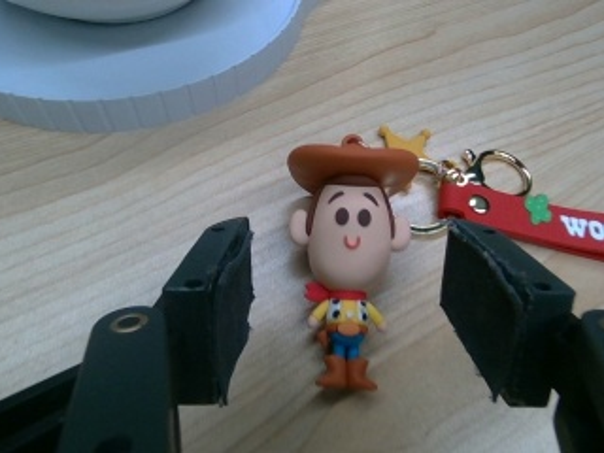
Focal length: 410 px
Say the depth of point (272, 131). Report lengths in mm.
162 mm
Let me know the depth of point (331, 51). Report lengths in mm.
188 mm
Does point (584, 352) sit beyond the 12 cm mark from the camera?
No
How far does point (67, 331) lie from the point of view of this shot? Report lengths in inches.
4.7 in
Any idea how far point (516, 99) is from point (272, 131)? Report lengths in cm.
11.1 cm
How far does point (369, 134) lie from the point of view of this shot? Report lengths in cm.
16.4 cm
